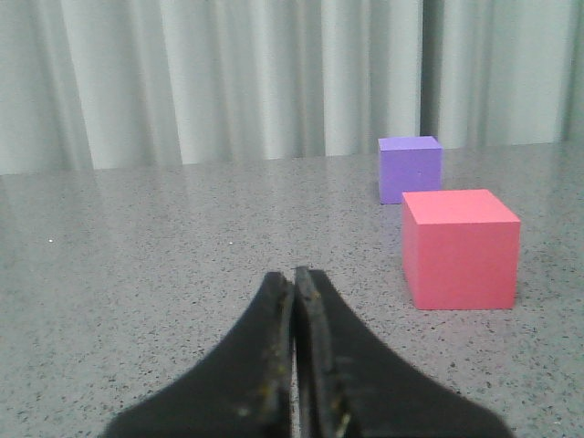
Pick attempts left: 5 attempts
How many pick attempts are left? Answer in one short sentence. There are 5 attempts left.
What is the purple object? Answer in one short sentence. The purple object is a block shaped like a cube.
Is the red-pink cube located at [461, 249] at less than 0.2 m from the camera? No
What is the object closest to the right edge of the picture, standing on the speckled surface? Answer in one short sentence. It is a red-pink cube.
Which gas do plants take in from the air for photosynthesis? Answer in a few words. Carbon dioxide
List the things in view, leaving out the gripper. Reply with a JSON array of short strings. ["red-pink cube", "purple cube", "speckled grey surface", "pale curtain-like backdrop"]
